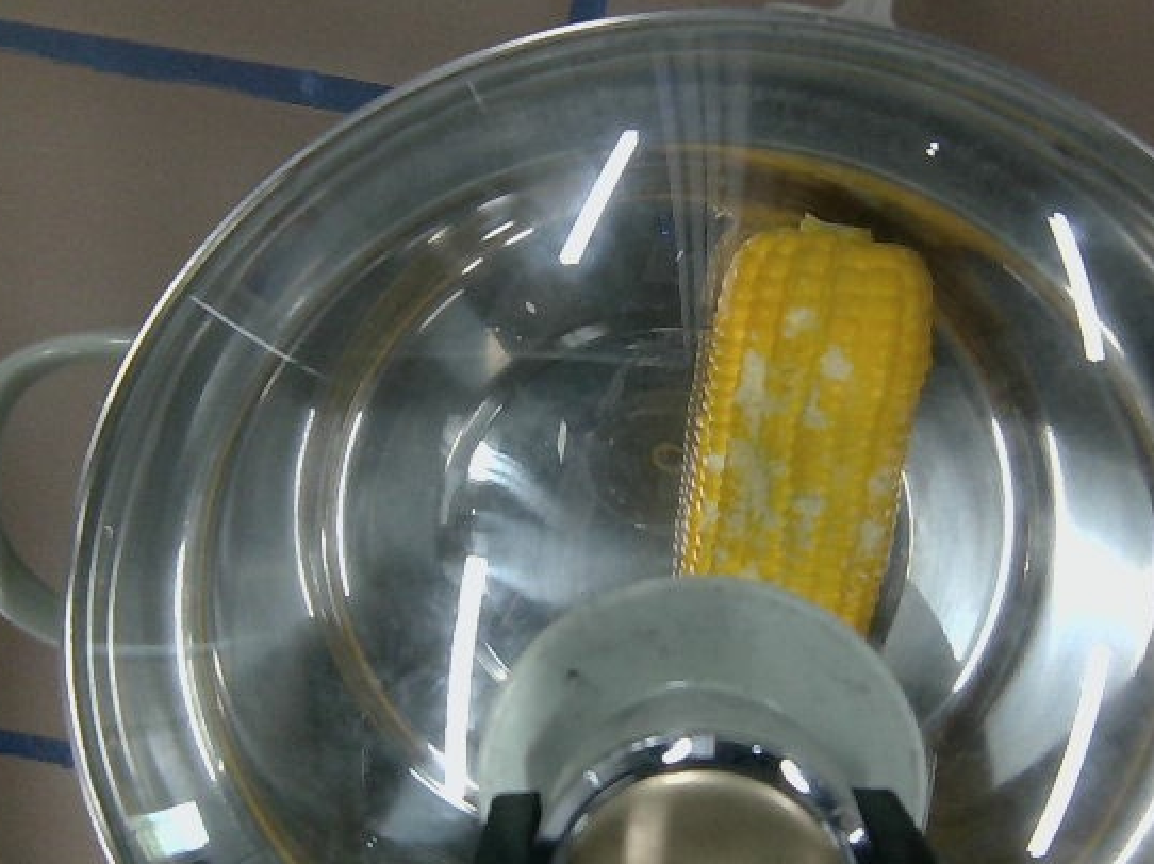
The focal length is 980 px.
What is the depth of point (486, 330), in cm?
26.3
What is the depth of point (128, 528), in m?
0.20
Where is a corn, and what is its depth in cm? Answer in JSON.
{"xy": [816, 356], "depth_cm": 21.5}
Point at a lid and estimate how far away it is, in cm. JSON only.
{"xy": [394, 420], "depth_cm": 26.8}
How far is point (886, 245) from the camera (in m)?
0.22
